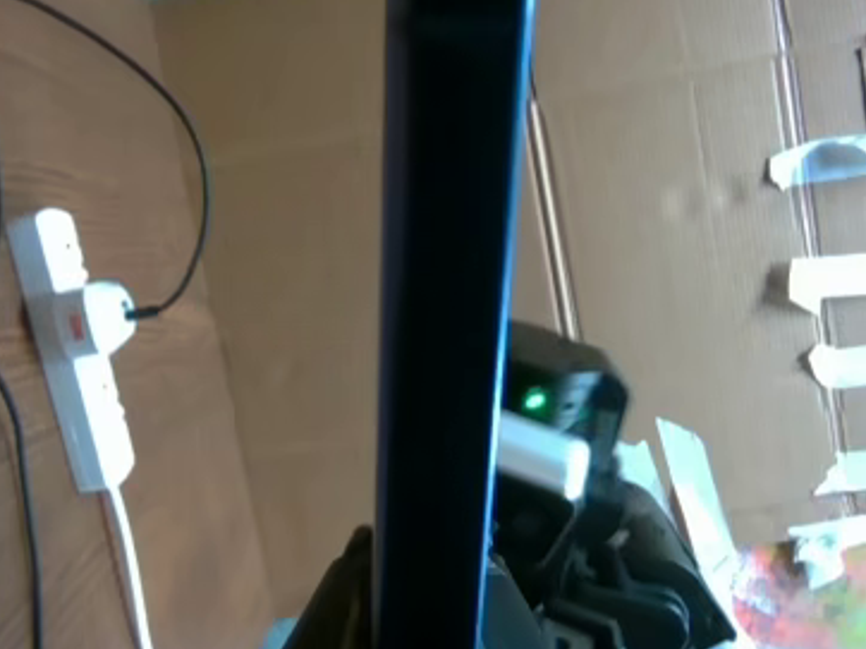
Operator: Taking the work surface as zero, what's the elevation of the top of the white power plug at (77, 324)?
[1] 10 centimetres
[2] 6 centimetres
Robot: [2]
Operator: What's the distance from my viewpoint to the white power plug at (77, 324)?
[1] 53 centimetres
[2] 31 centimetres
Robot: [1]
